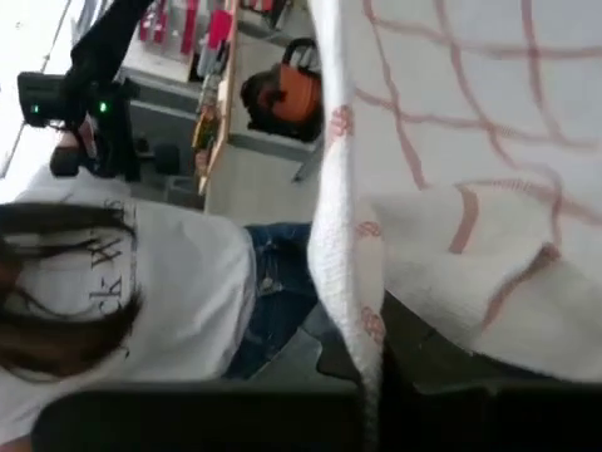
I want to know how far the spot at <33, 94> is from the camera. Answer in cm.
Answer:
54.0 centimeters, roughly.
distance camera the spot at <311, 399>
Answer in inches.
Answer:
The spot at <311, 399> sits about 1.3 inches away.
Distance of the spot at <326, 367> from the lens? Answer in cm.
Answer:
It's 6.0 centimeters away.
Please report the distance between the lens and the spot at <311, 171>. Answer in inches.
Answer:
Somewhere near 117.1 inches.
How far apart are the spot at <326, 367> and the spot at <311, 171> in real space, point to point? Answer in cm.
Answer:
Close to 294.4 centimeters.
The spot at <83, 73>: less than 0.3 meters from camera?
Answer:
no
